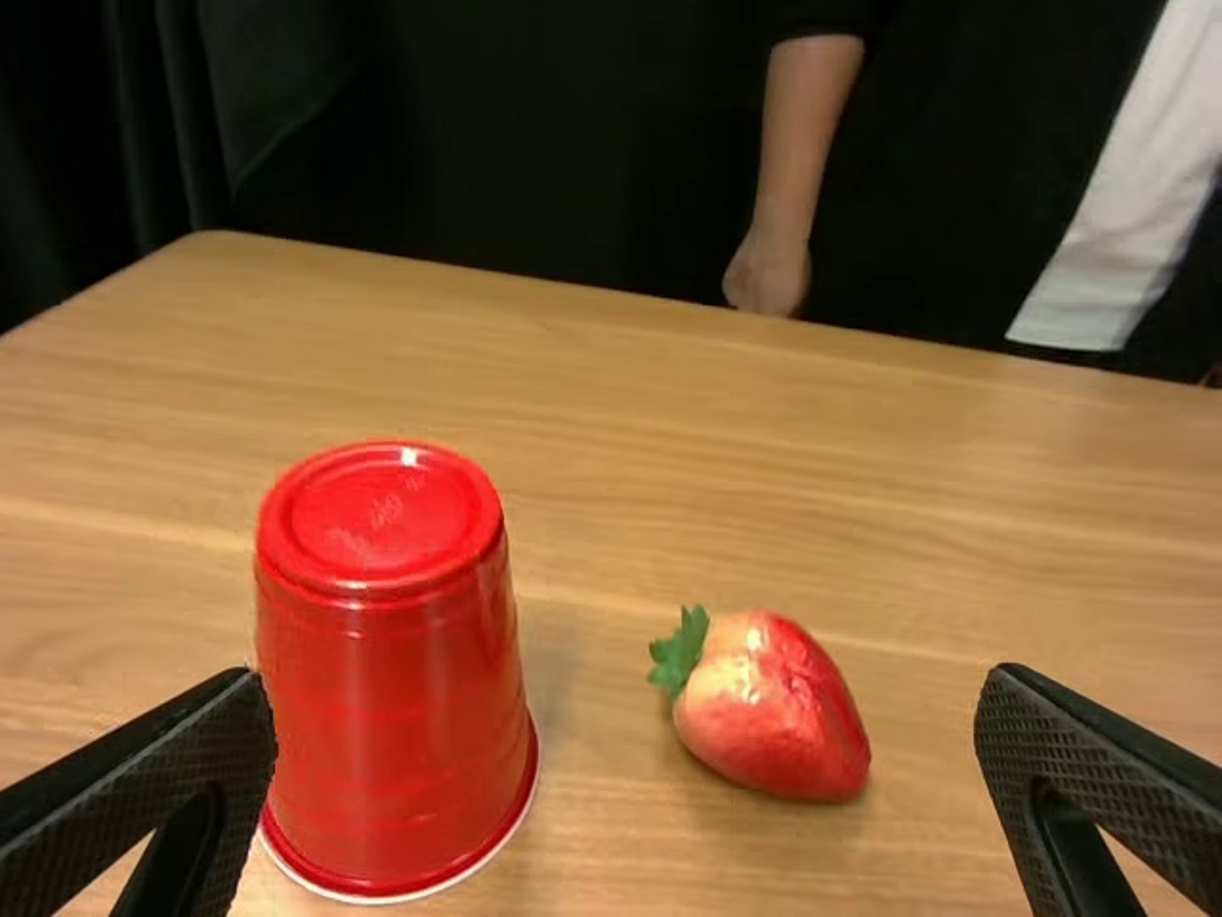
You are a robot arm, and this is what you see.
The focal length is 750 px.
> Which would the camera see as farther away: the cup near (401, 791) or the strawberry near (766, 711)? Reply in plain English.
the strawberry
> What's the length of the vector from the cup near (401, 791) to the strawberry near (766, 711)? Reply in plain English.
Close to 11.4 centimeters.
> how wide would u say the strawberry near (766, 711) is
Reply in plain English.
It's about 6.4 centimeters across.
